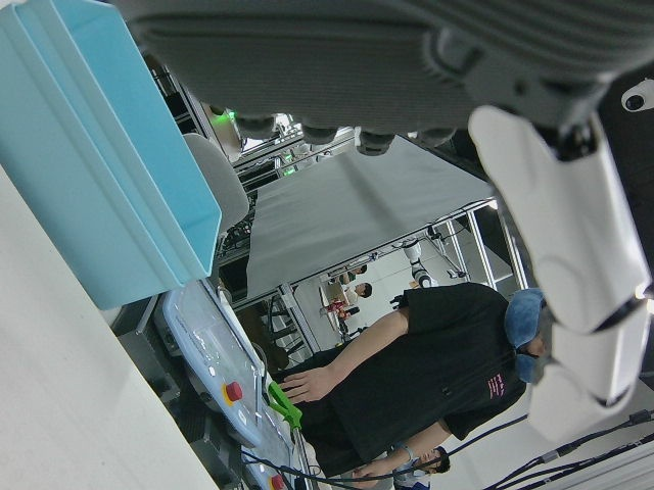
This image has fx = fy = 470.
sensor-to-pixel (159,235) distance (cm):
52
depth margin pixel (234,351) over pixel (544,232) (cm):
77
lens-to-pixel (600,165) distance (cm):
8
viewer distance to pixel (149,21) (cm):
8
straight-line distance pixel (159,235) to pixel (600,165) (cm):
49
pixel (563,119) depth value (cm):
7
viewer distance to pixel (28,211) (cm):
47
